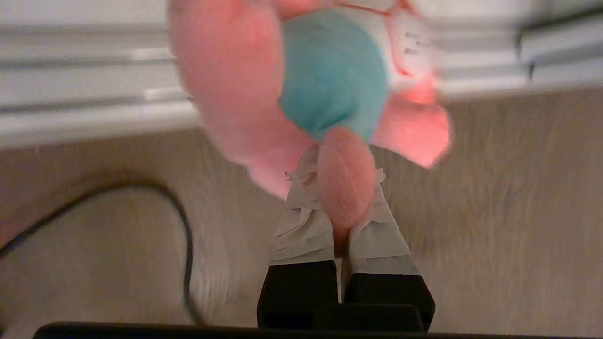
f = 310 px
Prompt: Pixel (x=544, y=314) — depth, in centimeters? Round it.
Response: Roughly 76 cm from the viewpoint.

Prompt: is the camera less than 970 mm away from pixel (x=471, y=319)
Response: Yes

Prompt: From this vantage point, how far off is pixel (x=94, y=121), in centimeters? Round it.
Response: It's 34 cm away.

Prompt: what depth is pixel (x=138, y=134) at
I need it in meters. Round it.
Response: Around 0.42 m.

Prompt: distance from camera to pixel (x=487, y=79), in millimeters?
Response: Pixel (x=487, y=79) sits about 527 mm away.

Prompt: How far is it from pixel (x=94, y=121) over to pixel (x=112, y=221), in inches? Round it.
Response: They're about 6 in apart.

